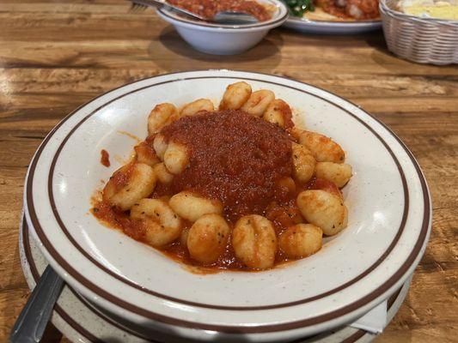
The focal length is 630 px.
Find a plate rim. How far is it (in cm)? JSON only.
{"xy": [396, 276], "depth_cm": 37.6}
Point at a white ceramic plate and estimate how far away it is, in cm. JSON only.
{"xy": [331, 26], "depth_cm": 78.3}
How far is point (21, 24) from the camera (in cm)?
79.0
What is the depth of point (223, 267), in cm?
41.5
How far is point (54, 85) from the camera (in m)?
0.65
